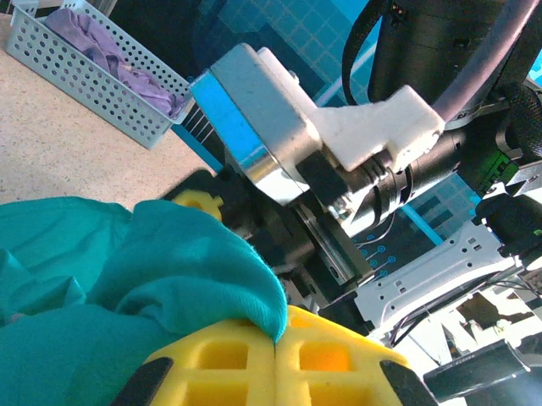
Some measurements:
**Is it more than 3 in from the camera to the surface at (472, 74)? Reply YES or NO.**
YES.

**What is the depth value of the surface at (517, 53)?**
Approx. 0.154 m.

